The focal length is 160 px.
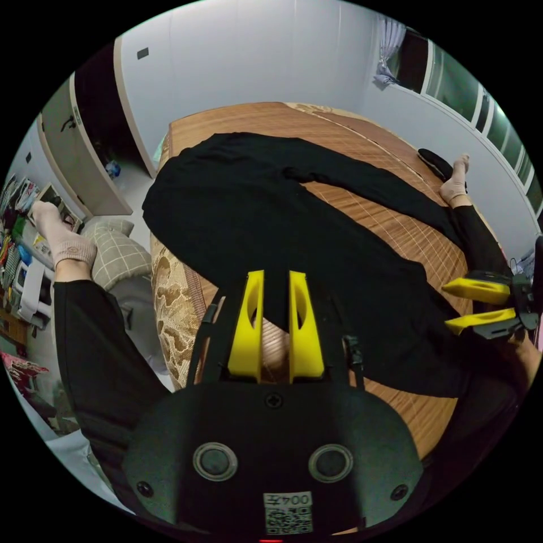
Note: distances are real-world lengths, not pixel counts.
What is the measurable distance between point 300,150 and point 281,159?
115 mm

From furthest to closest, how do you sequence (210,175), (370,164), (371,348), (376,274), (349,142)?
1. (349,142)
2. (370,164)
3. (210,175)
4. (376,274)
5. (371,348)

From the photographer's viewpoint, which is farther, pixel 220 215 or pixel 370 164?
pixel 370 164

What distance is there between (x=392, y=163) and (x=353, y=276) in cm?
70.0

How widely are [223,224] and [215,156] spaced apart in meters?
0.284

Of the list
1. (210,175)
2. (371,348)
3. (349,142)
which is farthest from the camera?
(349,142)

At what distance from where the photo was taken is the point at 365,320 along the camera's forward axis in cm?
20.9

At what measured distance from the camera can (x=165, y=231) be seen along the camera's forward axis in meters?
0.272

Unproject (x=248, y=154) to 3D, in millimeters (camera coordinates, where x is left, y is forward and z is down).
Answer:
(70, 380, -351)

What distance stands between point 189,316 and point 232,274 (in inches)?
3.49

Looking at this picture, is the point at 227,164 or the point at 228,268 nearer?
the point at 228,268

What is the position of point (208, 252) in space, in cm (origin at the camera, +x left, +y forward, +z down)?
(10.4, 24.4, -3.9)

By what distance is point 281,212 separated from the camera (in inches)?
11.10

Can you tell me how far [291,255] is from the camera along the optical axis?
0.806 ft

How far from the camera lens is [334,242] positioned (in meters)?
0.261

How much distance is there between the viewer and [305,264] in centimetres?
23.9

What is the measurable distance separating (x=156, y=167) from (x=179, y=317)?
2.334 metres

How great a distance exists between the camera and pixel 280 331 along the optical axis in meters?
0.203

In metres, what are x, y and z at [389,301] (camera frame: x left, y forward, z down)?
(-0.193, 0.221, 0.041)

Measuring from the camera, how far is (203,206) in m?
0.287

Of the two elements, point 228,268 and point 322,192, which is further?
point 322,192

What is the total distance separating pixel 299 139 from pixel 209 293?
610 mm

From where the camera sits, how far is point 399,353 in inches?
7.34
